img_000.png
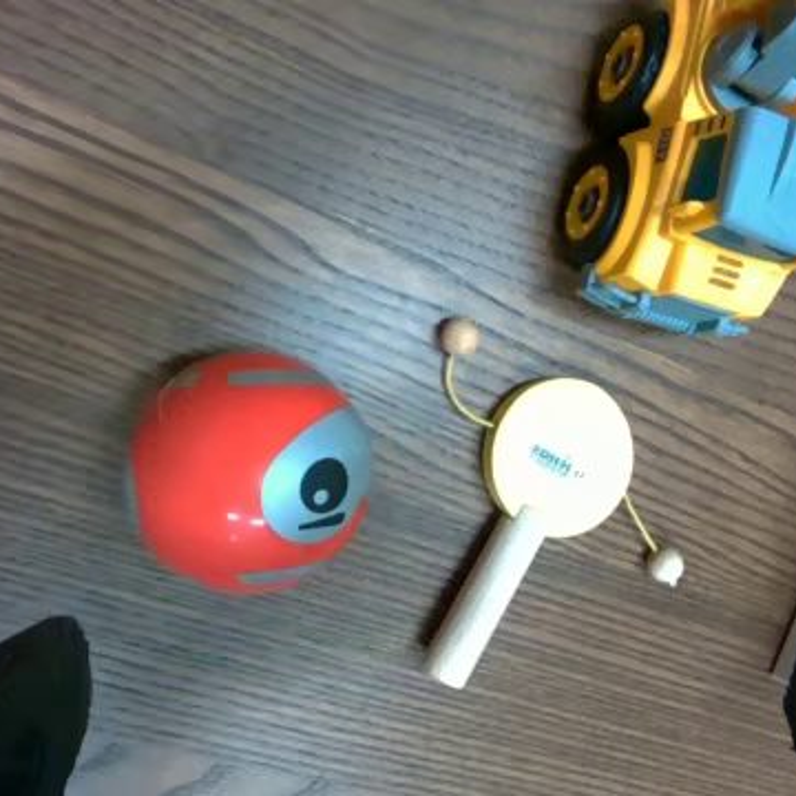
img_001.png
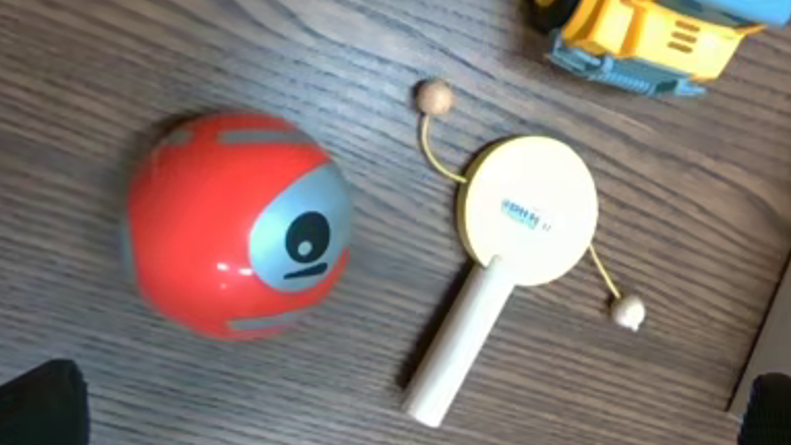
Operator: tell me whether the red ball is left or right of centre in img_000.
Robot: left
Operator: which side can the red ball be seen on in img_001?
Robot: left
